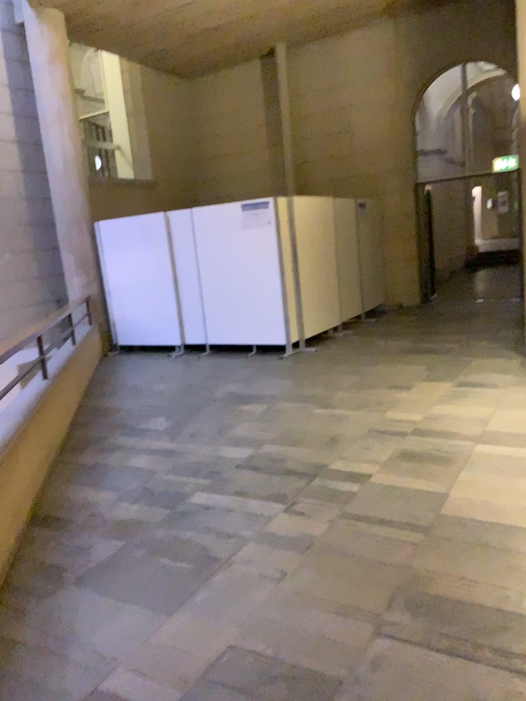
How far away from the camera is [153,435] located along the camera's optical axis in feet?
15.3

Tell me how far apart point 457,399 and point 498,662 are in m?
2.94

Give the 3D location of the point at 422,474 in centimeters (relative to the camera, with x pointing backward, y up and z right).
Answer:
(-345, -77, 95)

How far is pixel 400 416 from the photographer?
14.8ft

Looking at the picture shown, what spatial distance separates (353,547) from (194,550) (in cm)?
76

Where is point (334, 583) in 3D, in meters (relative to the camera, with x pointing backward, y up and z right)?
(-2.45, -1.01, 0.30)

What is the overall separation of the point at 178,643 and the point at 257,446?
2.07m

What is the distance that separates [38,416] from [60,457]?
1.76 feet

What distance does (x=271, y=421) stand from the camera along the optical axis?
15.4ft

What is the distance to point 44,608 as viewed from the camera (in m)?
2.46

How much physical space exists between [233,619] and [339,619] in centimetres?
41

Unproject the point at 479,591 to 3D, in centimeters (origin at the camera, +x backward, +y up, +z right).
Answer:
(-231, -98, 86)

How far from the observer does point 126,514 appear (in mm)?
3279

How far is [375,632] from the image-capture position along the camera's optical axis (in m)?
2.13

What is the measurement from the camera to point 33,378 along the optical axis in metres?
4.78

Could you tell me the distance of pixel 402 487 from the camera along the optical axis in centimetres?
330

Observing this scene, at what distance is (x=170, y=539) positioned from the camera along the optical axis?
2943 millimetres

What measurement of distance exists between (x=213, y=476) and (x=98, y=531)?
845mm
